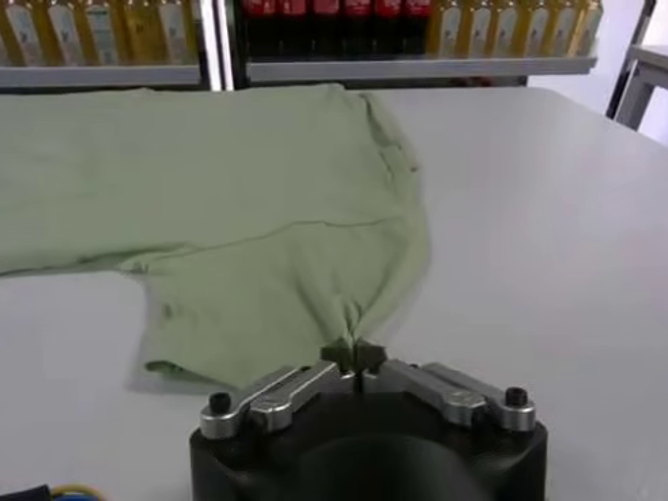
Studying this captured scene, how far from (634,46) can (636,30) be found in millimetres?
76

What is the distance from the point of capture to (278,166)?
15.85 inches

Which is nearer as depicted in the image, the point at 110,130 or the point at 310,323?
the point at 310,323

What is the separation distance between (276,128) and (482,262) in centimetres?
27.3

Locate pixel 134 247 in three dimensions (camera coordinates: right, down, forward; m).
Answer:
(-0.130, -0.002, 0.295)

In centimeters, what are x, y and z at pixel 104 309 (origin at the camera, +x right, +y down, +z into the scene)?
(-12.7, 3.3, 25.1)

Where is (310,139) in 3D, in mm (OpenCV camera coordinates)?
(-23, -111, 455)

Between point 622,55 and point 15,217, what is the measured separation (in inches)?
79.52

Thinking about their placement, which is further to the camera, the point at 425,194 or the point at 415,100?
the point at 415,100

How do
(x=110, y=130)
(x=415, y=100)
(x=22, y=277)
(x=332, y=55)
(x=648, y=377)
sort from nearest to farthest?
(x=648, y=377) → (x=22, y=277) → (x=110, y=130) → (x=415, y=100) → (x=332, y=55)

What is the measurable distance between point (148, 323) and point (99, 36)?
3.105 feet

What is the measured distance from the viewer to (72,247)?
0.294 metres

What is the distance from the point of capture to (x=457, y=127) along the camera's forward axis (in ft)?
1.657

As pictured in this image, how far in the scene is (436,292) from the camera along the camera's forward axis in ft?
0.897

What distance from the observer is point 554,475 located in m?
0.181

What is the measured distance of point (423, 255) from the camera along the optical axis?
0.994 ft

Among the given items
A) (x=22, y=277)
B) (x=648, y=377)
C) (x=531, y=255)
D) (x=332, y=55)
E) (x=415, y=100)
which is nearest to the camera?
(x=648, y=377)

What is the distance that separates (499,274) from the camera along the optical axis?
11.39 inches

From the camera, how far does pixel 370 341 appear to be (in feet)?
0.789

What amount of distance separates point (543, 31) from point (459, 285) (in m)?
1.065

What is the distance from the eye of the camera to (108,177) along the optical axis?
37.5cm

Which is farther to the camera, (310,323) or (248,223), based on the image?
(248,223)

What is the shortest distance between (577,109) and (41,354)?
24.38 inches
